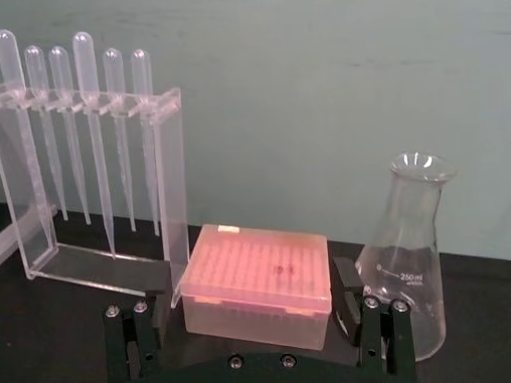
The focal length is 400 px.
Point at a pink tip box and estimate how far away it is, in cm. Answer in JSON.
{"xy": [260, 284], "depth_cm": 30.6}
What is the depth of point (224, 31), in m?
0.658
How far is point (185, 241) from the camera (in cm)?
36.8
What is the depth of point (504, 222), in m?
0.707
